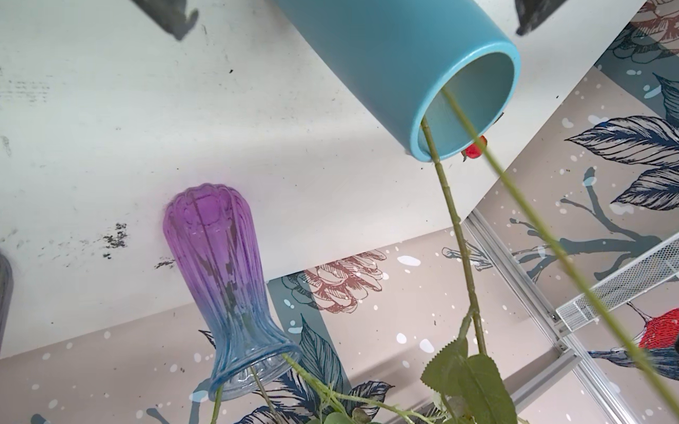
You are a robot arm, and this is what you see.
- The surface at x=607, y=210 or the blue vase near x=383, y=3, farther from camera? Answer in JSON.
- {"answer": "surface at x=607, y=210"}
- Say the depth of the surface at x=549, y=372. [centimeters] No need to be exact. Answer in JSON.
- {"answer_cm": 78}
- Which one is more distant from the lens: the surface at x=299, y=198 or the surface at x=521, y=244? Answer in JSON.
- {"answer": "surface at x=521, y=244"}
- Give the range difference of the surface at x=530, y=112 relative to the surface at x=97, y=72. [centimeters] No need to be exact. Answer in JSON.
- {"answer_cm": 41}
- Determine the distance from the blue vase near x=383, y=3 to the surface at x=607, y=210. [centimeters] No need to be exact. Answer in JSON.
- {"answer_cm": 81}
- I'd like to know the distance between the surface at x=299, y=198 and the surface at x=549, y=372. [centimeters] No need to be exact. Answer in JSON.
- {"answer_cm": 68}
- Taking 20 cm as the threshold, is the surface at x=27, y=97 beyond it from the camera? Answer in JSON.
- {"answer": true}
